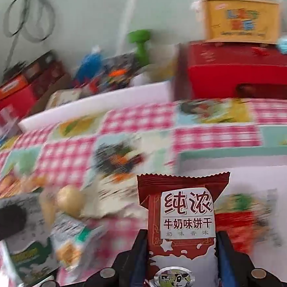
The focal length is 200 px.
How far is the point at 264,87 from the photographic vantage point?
0.363 metres

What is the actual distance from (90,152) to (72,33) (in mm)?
535

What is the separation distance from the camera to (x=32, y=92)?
559mm

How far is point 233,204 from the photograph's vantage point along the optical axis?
0.168 metres

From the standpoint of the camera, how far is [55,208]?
0.745 feet

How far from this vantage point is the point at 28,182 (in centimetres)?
24.7

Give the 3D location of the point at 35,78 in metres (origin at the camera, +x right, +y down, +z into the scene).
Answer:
(-0.364, -0.228, 0.582)

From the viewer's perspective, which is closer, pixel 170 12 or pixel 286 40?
pixel 286 40

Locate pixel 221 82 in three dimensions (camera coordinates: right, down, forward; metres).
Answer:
(0.154, -0.130, 0.383)

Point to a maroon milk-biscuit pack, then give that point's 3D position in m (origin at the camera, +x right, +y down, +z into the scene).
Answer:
(182, 233), at (0.021, 0.050, 0.103)

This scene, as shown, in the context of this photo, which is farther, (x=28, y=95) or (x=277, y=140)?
(x=28, y=95)

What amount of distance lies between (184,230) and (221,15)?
0.523 meters

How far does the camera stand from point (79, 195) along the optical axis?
0.237 metres

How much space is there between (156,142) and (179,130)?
38 millimetres

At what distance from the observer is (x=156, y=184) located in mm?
128

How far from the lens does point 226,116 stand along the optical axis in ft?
0.952

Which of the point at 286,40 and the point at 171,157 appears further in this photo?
the point at 286,40

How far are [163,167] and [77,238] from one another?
0.453 ft
